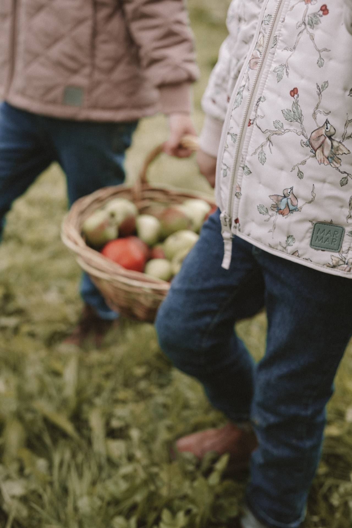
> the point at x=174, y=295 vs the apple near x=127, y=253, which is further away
apple near x=127, y=253
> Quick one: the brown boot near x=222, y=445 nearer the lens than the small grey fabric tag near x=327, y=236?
no
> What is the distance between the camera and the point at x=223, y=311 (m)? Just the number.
1.15
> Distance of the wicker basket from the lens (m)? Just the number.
1.32
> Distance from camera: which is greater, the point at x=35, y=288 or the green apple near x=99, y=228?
point at x=35, y=288
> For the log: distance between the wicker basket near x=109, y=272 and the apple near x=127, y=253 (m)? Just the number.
0.14
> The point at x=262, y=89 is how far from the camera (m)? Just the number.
0.99
